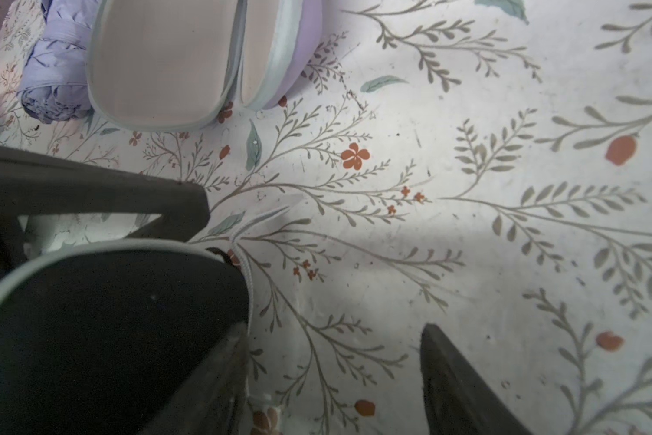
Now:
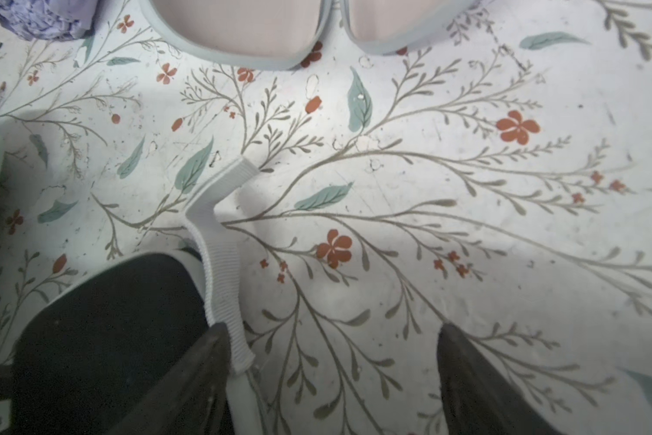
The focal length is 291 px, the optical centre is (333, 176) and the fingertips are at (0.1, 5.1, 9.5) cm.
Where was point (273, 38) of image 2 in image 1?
[189, 107]
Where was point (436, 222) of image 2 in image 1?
[296, 238]
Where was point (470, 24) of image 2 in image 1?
[329, 76]
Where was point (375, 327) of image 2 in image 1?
[252, 324]
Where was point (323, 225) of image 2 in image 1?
[225, 246]
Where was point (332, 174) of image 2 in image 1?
[233, 206]
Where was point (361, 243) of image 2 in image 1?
[247, 258]
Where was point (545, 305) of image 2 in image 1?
[364, 299]
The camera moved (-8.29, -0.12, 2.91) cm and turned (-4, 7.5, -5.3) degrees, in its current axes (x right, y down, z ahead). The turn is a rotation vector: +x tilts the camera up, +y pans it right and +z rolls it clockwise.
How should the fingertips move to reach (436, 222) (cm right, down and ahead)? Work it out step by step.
Match in image 1: (296, 238)
Lens distortion: small
Without the rotation = (296, 238) rotated by (4, -7.5, 5.3) degrees = (252, 213)
Shift in x = 252 - 436 = -184 px
Pixels from centre = 252 - 333 = -81 px
Depth = (focal length * move right - pixels from centre * move ahead) / shift = (291 * (-8.29) - (-81) * 2.91) / (-184) = (-2412.39 - (-235.71)) / (-184) = -2176.68 / (-184) = 11.8 cm
Right of the camera = (x - centre x) * depth / focal length = (436 - 333) * 11.8 / 291 = 4.2 cm
Down from the camera = (y - centre y) * depth / focal length = (222 - 176) * 11.8 / 291 = 1.9 cm
From the fingertips = (right, down, depth) - fingertips = (4.2, 1.9, 11.8) - (0.1, 5.1, 9.5) = (4.1, -3.2, 2.3) cm
Is that point where the fingertips would close? no
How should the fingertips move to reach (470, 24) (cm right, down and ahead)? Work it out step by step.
Match in image 1: (329, 76)
Lens distortion: small
Without the rotation = (329, 76) rotated by (4, -7.5, 5.3) degrees = (301, 50)
Shift in x = 301 - 470 = -169 px
Pixels from centre = 301 - 333 = -32 px
Depth = (focal length * move right - pixels from centre * move ahead) / shift = (291 * (-8.29) - (-32) * 2.91) / (-169) = (-2412.39 - (-93.12)) / (-169) = -2319.27 / (-169) = 13.7 cm
Right of the camera ~ 6.4 cm
Down from the camera ~ -6.7 cm
From the fingertips = (right, down, depth) - fingertips = (6.4, -6.7, 13.7) - (0.1, 5.1, 9.5) = (6.3, -11.8, 4.2) cm
Is that point where the fingertips would close? no
